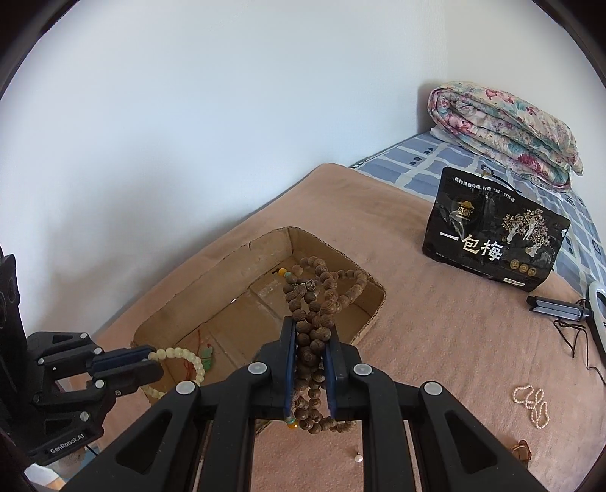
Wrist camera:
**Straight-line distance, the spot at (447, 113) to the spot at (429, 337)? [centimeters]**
91.8 cm

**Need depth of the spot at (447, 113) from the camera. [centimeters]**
66.6 cm

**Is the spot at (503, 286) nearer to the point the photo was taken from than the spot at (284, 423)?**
No

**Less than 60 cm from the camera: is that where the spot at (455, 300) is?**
Yes

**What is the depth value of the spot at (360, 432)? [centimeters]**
18.8 cm

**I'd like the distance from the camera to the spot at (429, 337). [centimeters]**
25.0 cm

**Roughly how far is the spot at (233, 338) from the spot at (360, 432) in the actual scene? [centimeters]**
18.3 cm

